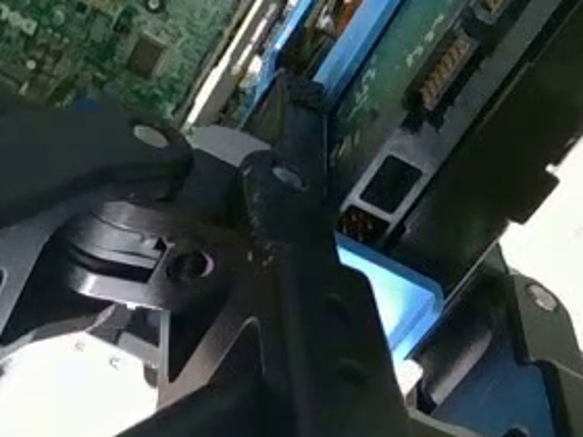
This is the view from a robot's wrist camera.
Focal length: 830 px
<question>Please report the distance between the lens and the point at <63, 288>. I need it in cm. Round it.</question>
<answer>Approximately 11 cm</answer>
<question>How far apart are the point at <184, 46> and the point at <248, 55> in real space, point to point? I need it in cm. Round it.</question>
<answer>Approximately 9 cm</answer>
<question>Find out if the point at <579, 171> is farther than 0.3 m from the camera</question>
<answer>Yep</answer>
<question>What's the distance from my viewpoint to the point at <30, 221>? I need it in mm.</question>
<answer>Approximately 90 mm</answer>
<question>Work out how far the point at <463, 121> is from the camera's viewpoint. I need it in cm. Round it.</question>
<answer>Approximately 12 cm</answer>
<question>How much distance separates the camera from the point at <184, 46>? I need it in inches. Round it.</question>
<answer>Approximately 17 in</answer>
